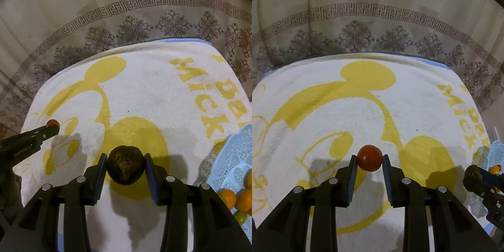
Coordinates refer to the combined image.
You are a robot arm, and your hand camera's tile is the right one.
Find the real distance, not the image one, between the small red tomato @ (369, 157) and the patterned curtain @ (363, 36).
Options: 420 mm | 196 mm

420 mm

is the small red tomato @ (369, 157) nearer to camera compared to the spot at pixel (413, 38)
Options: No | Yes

Yes

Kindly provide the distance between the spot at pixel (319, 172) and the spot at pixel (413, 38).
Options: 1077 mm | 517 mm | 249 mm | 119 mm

517 mm

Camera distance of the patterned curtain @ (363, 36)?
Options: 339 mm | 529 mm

339 mm

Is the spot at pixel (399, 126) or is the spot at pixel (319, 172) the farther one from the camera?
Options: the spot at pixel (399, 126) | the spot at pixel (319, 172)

the spot at pixel (399, 126)

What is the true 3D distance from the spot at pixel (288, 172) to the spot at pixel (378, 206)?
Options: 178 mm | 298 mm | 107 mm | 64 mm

178 mm

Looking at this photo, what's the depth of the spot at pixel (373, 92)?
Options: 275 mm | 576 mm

275 mm

